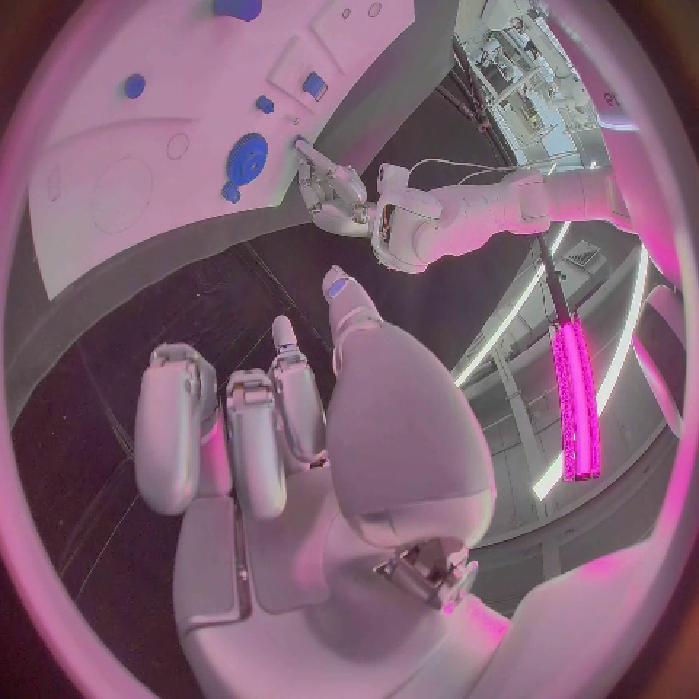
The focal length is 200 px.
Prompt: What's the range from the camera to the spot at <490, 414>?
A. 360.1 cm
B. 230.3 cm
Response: B. 230.3 cm

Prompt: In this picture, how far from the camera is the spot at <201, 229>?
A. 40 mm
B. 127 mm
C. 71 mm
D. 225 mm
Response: D. 225 mm

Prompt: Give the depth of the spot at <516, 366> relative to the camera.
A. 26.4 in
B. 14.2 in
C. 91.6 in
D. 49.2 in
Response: C. 91.6 in

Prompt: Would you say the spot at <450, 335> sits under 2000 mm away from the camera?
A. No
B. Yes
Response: B. Yes

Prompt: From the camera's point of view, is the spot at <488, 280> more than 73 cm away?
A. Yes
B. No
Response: A. Yes

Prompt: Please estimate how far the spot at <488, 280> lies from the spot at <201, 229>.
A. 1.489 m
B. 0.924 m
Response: A. 1.489 m

